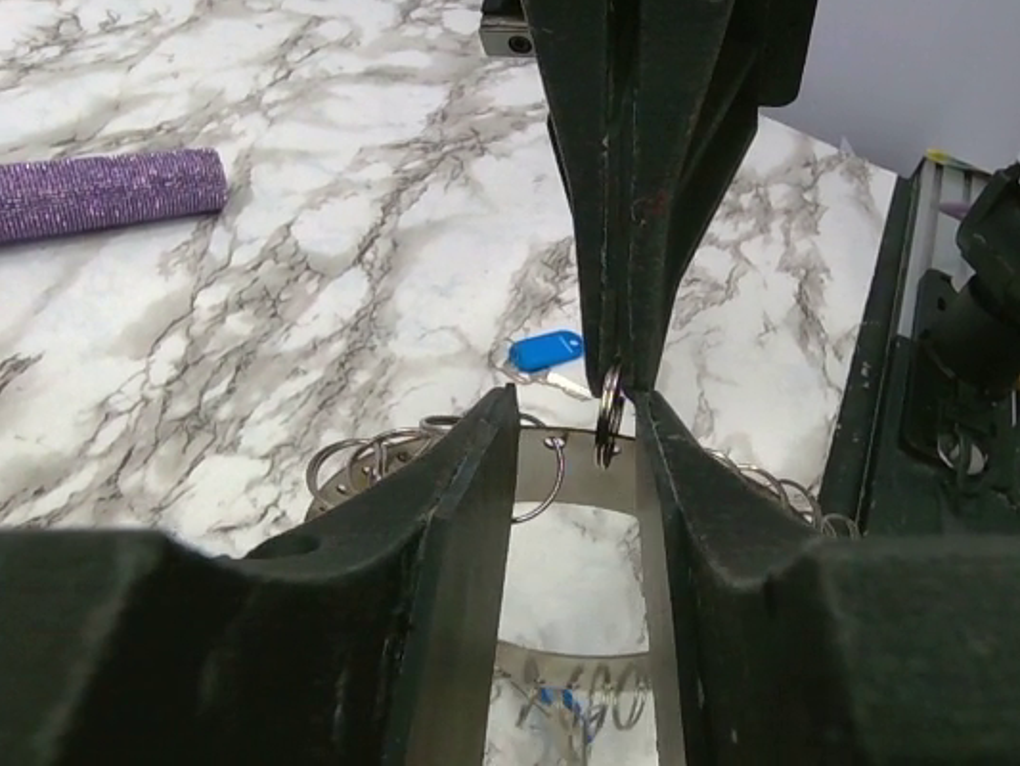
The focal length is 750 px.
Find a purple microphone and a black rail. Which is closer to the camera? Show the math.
Purple microphone: at (106, 196), depth ≈ 40.3 cm
Black rail: at (864, 387), depth ≈ 48.8 cm
Comparison: 40.3 < 48.8
Answer: purple microphone
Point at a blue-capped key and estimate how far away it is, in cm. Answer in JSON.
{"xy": [550, 349], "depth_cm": 43.7}
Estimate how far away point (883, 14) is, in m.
0.683
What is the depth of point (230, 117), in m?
0.522
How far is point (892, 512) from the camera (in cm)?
42.1
